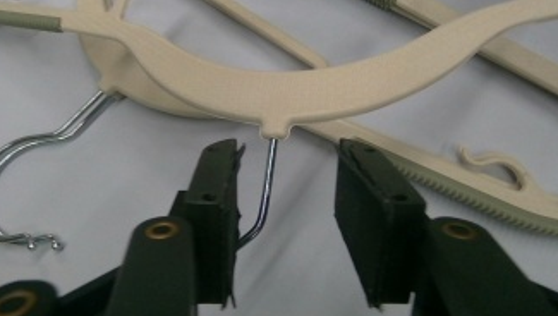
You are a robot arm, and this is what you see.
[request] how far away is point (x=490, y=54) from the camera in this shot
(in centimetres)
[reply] 17.6 cm
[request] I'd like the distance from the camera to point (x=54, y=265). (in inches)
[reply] 5.7 in
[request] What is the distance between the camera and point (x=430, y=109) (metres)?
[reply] 0.171 m
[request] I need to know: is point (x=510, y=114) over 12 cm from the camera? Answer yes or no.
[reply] yes
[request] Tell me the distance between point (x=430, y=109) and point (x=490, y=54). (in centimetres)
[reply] 3.9 cm
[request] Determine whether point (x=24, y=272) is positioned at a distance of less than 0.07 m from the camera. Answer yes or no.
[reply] no
